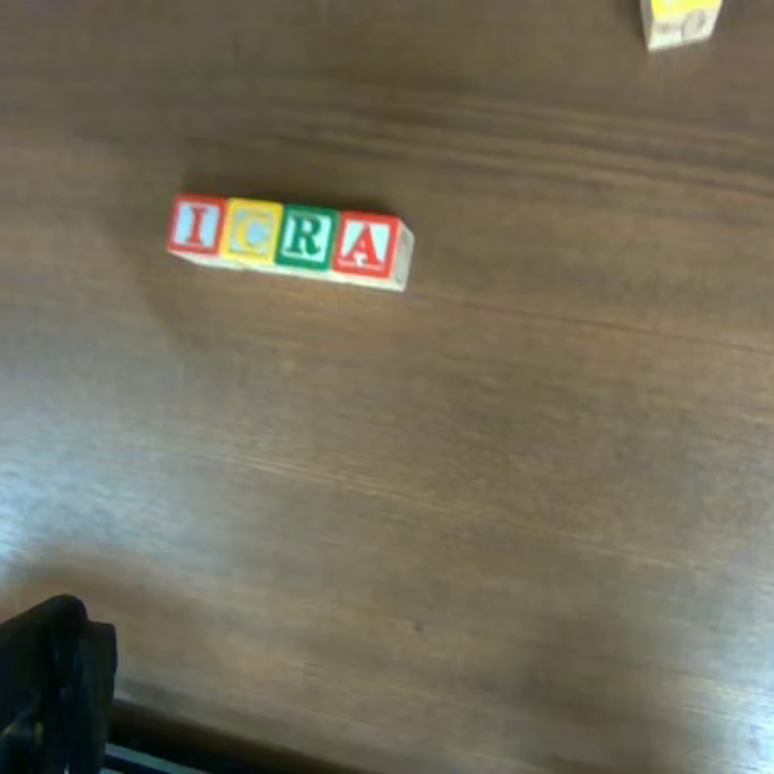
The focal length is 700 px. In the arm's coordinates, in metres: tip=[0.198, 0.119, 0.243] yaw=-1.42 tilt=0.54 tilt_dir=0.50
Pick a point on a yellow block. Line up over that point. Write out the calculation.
Yellow block: at (252, 216)
Going straight down, the gripper lands at: (540, 495)
Error right in the picture ≈ -0.140 m
Error up in the picture ≈ 0.139 m
Picture right, in the arm's axes = (cos(yaw), sin(yaw)) = (cos(-1.42), sin(-1.42)) = (0.150, -0.989)
Picture up, in the arm's axes = (-sin(yaw), cos(yaw)) = (0.989, 0.150)
Move = error right × picture right + error up × picture up = -0.140 × (0.150, -0.989) + 0.139 × (0.989, 0.150) = (0.116, 0.159) m
Target = tip + move = (0.198, 0.119) + (0.116, 0.159) = (0.314, 0.278) m
Distance to move = √(0.116² + 0.159²) = 0.197 m
Lined up before moving (within 0.02 m)? 0.197 ≥ 0.02, so no
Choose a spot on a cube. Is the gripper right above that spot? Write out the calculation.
Cube: at (370, 265)
Going straight down, the gripper lands at: (540, 495)
Error right in the picture ≈ -0.078 m
Error up in the picture ≈ 0.111 m
Picture right, in the arm's axes = (cos(yaw), sin(yaw)) = (cos(-1.42), sin(-1.42)) = (0.150, -0.989)
Picture up, in the arm's axes = (-sin(yaw), cos(yaw)) = (0.989, 0.150)
Move = error right × picture right + error up × picture up = -0.078 × (0.150, -0.989) + 0.111 × (0.989, 0.150) = (0.098, 0.094) m
Target = tip + move = (0.198, 0.119) + (0.098, 0.094) = (0.296, 0.213) m
Distance to move = √(0.098² + 0.094²) = 0.136 m
Lined up (within 0.02 m)? 0.136 ≥ 0.02, so no
